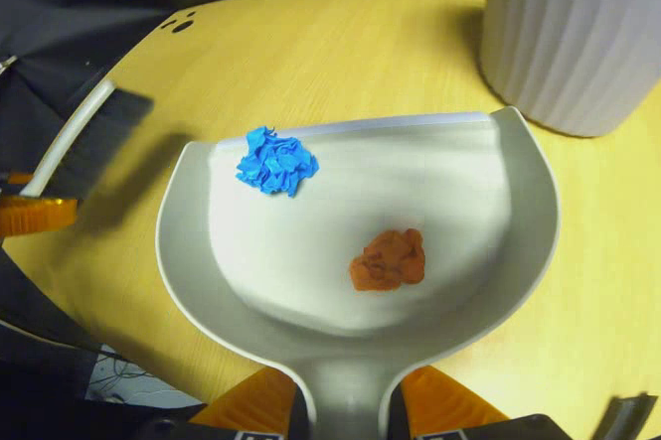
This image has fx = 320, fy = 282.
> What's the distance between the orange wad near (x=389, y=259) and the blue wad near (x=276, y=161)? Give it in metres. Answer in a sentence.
The estimated distance from the blue wad near (x=276, y=161) to the orange wad near (x=389, y=259) is 0.090 m.
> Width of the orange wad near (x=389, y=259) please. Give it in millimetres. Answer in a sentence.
The orange wad near (x=389, y=259) has a width of 39 mm.
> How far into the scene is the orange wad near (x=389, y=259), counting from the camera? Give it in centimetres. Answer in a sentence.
The distance from the camera to the orange wad near (x=389, y=259) is 15.9 cm.
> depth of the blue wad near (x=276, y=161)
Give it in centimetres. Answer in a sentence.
The blue wad near (x=276, y=161) has a depth from the camera of 17.9 cm.
